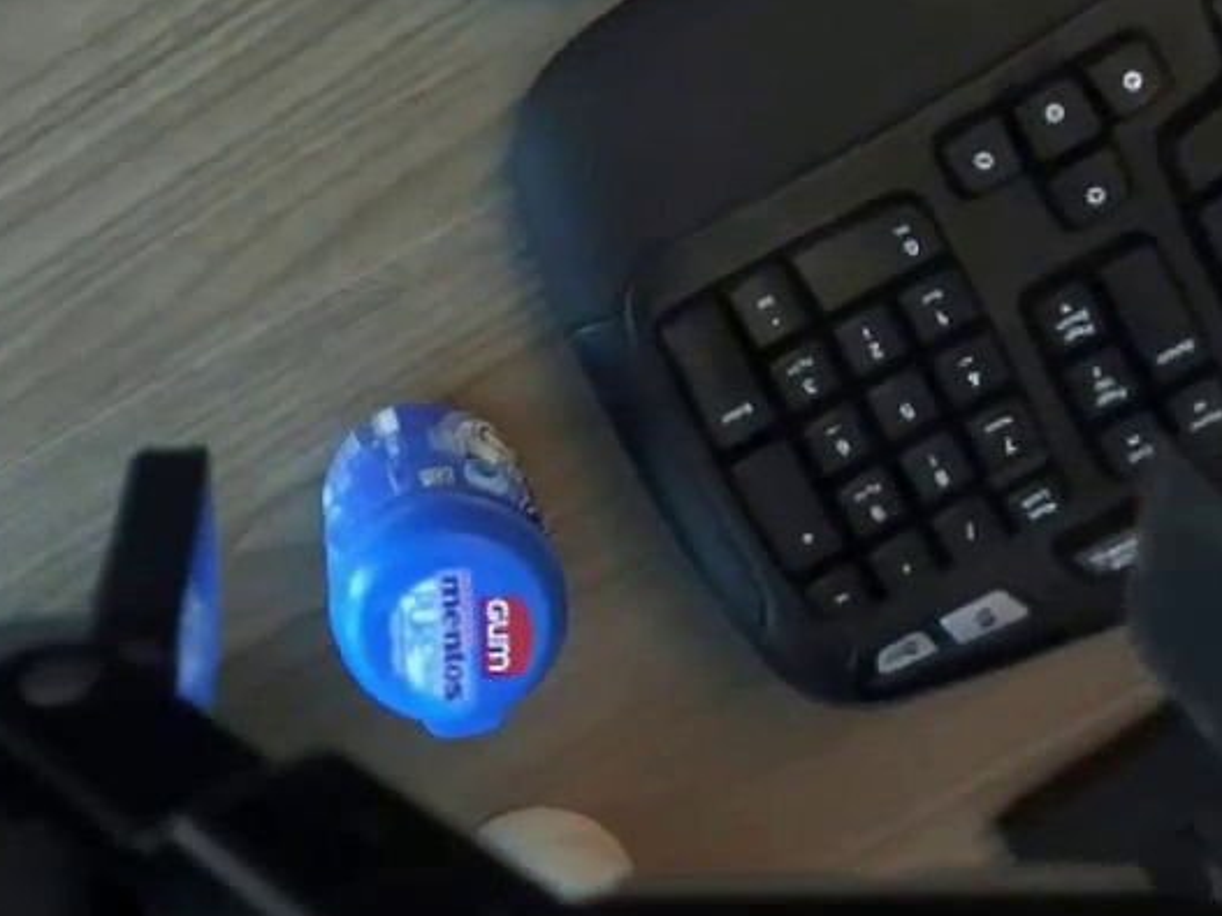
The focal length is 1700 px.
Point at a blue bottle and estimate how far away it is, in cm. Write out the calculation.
Position in the image: (444, 569)
Edges: (329, 577), (556, 563)
Span in pixels = √((556 - 329)² + (577 - 563)²) = 227 px
Real span ≈ 5.3 cm
Depth = focal length · real span / span in pixels = 1700 · 5.3 / 227 = 39.7 cm
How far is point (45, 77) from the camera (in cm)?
45.7
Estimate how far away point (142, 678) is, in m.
0.116
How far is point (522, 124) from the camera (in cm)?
45.6
